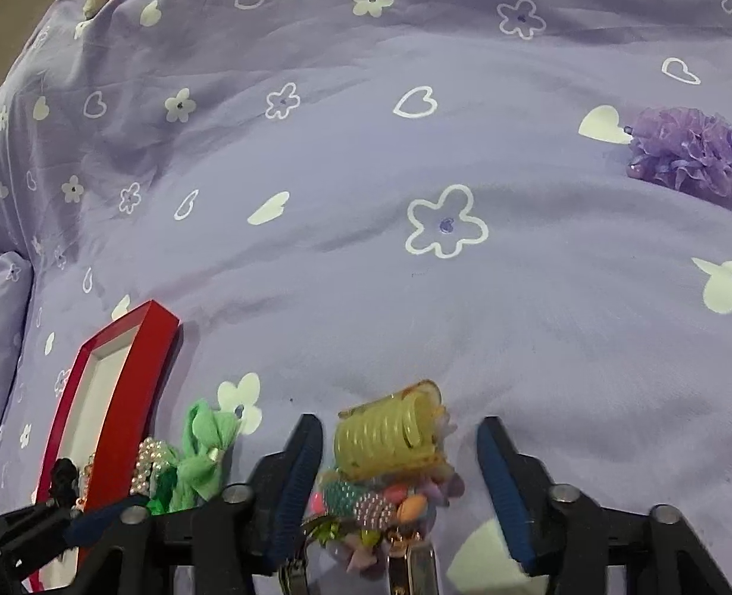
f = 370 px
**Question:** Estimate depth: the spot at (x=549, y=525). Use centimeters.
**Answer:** 6.1 cm

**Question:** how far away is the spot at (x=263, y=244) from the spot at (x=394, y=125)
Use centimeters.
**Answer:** 13.2 cm

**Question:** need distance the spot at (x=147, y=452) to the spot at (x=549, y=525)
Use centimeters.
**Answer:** 22.4 cm

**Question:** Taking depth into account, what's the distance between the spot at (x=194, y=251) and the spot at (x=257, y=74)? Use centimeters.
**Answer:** 20.6 cm

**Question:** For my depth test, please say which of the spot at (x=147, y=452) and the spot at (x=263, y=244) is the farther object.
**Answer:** the spot at (x=263, y=244)

